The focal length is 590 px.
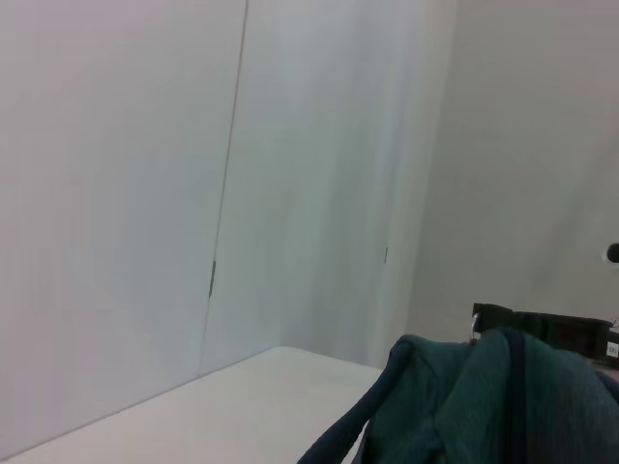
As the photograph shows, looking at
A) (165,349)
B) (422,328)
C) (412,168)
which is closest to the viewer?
(165,349)

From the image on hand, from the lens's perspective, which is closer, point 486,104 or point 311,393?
point 311,393

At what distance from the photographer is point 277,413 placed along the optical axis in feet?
2.145

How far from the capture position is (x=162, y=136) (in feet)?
1.873

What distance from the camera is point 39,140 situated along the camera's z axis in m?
0.445

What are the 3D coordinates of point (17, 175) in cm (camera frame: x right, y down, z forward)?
(-20.8, -4.3, 43.3)

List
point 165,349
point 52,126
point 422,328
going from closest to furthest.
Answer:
point 52,126, point 165,349, point 422,328

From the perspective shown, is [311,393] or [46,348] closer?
[46,348]

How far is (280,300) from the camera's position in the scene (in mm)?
876

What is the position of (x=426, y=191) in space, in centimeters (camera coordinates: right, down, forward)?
(34.7, -12.2, 166.3)

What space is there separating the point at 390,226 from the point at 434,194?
14.81 inches

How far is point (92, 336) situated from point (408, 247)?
1125 mm

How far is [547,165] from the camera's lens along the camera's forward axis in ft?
5.183

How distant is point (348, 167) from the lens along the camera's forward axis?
104.5cm

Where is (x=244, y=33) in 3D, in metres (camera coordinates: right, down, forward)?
(-0.067, -0.230, 0.675)

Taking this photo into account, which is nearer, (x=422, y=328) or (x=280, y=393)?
(x=280, y=393)

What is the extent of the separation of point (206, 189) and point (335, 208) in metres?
0.399

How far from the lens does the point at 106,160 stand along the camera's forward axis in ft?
1.674

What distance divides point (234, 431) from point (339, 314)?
22.20 inches

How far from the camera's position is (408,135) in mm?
1383

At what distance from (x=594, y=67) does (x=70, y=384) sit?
1.519 meters

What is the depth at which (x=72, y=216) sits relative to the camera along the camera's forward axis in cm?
48.6

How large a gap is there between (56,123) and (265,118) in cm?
33.0
